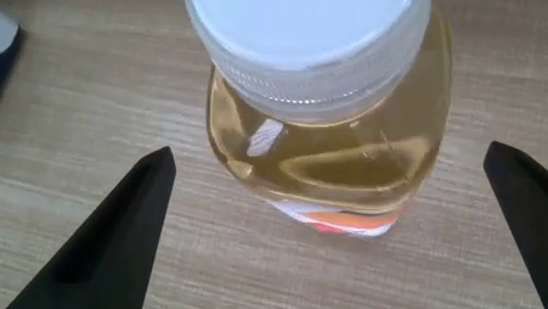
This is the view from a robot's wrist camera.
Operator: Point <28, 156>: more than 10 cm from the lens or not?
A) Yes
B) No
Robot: A) Yes
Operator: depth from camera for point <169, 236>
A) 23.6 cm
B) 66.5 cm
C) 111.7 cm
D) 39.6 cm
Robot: A) 23.6 cm
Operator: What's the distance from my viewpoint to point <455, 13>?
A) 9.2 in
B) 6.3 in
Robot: A) 9.2 in
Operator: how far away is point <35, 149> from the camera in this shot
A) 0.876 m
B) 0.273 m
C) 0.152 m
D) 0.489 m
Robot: B) 0.273 m
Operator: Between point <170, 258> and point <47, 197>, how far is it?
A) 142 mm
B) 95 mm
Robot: B) 95 mm
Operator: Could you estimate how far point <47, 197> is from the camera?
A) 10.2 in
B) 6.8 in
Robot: A) 10.2 in
